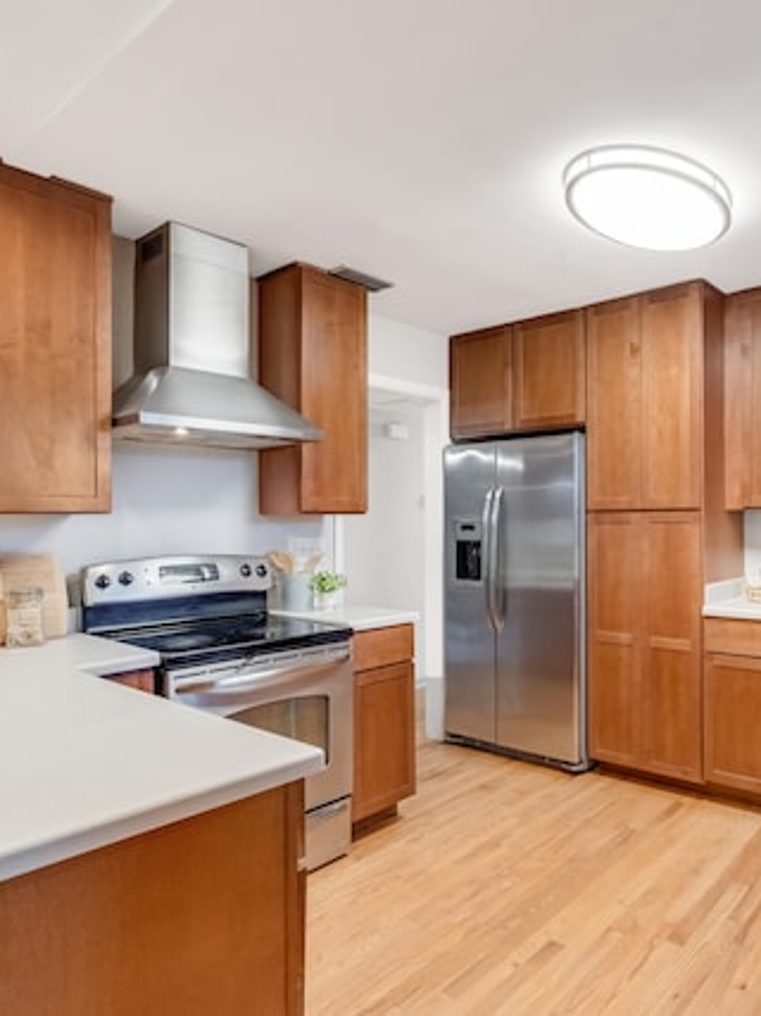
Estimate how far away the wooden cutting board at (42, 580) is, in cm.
235.2
